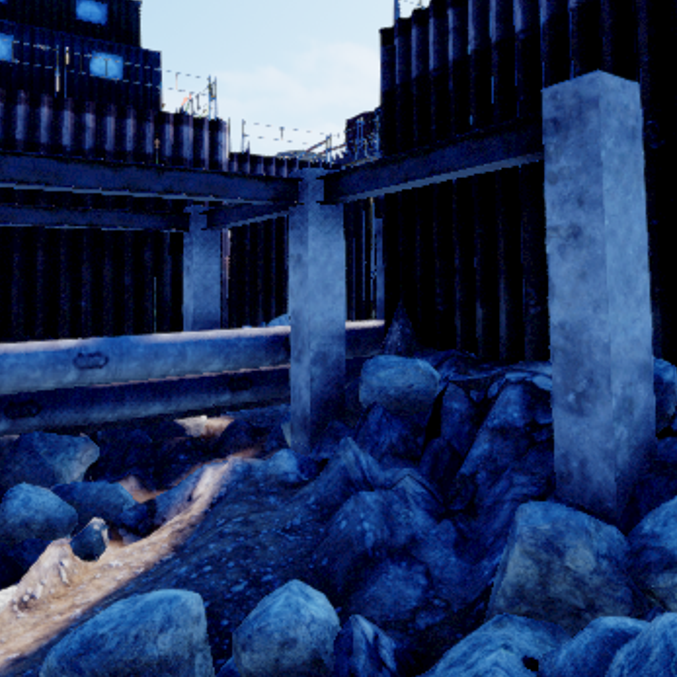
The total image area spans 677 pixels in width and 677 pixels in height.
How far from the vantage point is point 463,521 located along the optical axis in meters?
5.98

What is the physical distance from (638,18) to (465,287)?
466 centimetres

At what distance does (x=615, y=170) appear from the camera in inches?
189

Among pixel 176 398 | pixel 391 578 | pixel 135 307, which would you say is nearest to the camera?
pixel 391 578

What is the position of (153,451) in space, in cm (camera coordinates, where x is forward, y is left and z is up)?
(1214, 321, -188)

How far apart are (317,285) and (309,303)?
0.92 feet

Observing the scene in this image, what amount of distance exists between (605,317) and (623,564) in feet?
5.91

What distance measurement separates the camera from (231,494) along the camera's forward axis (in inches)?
308

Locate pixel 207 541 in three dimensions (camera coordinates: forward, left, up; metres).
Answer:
(6.61, 1.20, -1.87)

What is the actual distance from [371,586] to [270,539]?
4.25ft

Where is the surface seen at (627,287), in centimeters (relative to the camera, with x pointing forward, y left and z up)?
(494, -241, 43)

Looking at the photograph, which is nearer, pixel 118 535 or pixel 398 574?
pixel 398 574

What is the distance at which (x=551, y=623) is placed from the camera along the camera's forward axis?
13.7 ft

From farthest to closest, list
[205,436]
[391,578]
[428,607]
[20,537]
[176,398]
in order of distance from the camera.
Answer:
[205,436] → [176,398] → [20,537] → [391,578] → [428,607]

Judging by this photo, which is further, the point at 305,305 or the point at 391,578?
the point at 305,305

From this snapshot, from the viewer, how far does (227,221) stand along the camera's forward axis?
1236cm

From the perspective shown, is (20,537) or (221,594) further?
(20,537)

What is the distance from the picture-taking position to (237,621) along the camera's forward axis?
5.28 meters

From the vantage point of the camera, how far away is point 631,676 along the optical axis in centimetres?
279

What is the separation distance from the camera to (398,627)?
16.0 feet

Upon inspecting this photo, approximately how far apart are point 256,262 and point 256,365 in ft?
42.2

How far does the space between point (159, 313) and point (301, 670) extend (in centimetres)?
1478

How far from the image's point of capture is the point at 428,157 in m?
6.99
